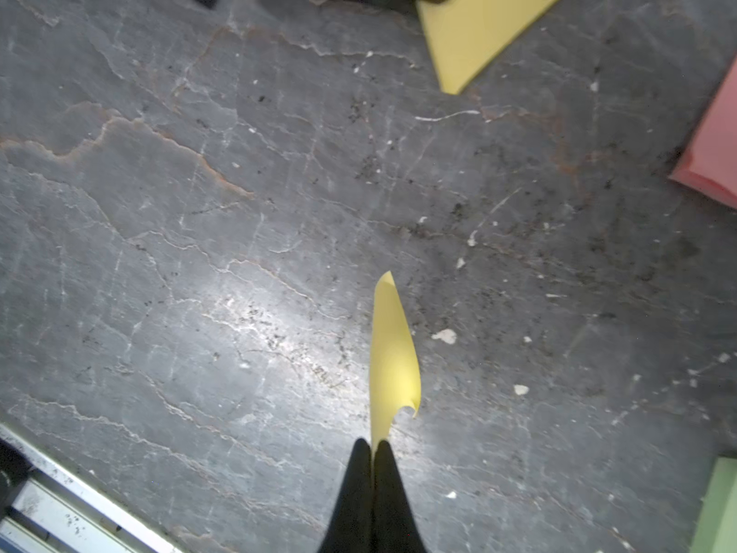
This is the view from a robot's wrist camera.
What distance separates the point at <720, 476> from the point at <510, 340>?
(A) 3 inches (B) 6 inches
B
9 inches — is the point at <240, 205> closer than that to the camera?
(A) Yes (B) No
A
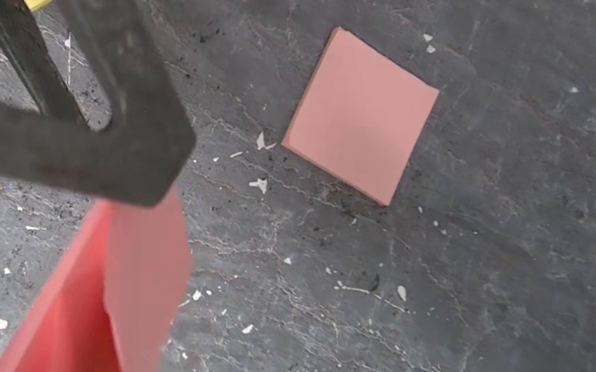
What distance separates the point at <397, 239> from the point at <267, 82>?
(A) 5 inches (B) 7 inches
A
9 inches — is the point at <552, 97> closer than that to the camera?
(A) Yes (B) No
B
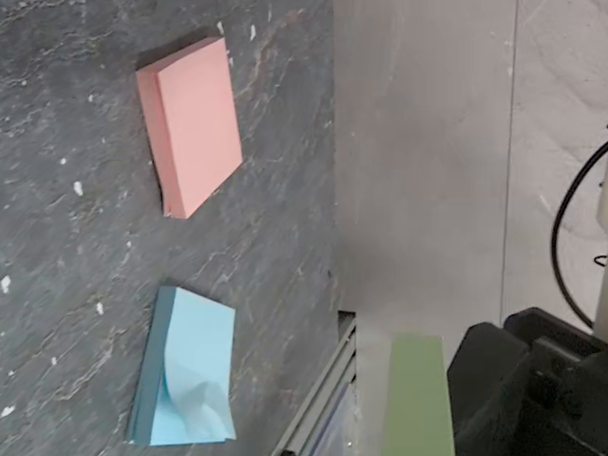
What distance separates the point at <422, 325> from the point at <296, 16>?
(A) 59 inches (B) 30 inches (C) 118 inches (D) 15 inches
D
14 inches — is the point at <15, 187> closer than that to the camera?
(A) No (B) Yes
B
